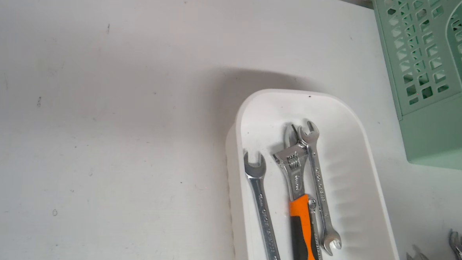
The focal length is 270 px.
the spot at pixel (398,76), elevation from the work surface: 16 millimetres
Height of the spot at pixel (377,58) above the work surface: 0 millimetres
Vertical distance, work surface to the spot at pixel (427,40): 69 millimetres
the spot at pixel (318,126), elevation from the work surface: 18 millimetres
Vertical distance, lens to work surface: 302 millimetres
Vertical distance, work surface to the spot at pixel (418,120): 32 millimetres
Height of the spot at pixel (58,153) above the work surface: 0 millimetres
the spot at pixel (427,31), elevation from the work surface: 72 millimetres
